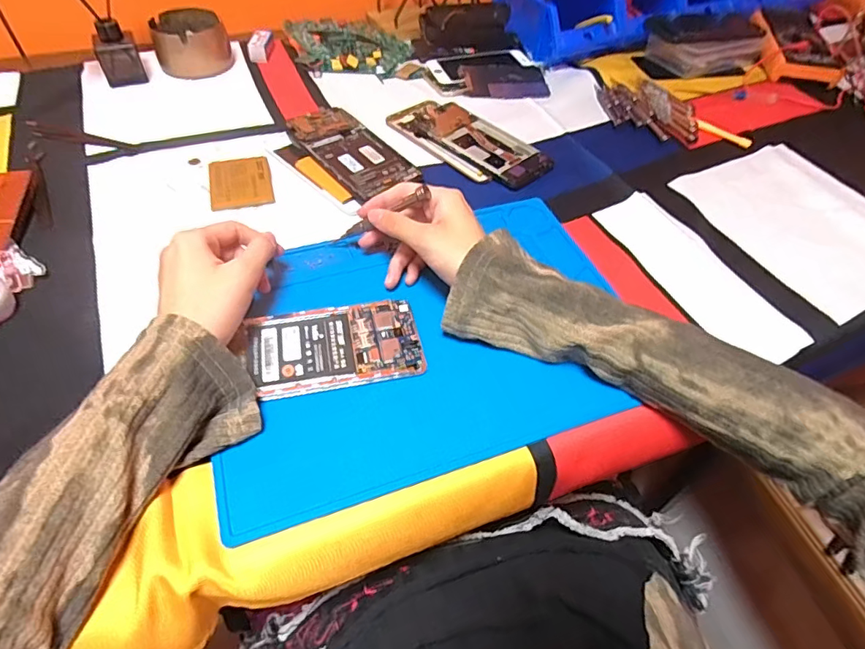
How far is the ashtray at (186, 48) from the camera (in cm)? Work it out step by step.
Edge pixels: (153, 43), (230, 43)
True size across the view ≈ 9.6 cm
Size in the image = 230 − 153 = 77 px
Focal length ≈ 500 px
Depth = focal length × true size / size in the image = 500 × 9.6 / 77 = 62.3 cm
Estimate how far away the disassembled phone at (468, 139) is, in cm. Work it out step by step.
Edge pixels: (404, 109), (533, 182)
True size across the view ≈ 15.9 cm
Size in the image = √((533 − 404)² + (182 − 109)²) = 148 px
Depth = focal length × true size / size in the image = 500 × 15.9 / 148 = 53.7 cm
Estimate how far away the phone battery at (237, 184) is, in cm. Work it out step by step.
Edge pixels: (209, 187), (272, 179)
True size across the view ≈ 6.0 cm
Size in the image = √((272 − 209)² + (187 − 179)²) = 64 px
Depth = focal length × true size / size in the image = 500 × 6.0 / 64 = 46.9 cm
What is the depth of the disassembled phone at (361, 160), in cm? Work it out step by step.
Edge pixels: (287, 123), (420, 179)
True size across the view ≈ 14.7 cm
Size in the image = √((420 − 287)² + (179 − 123)²) = 144 px
Depth = focal length × true size / size in the image = 500 × 14.7 / 144 = 51.0 cm
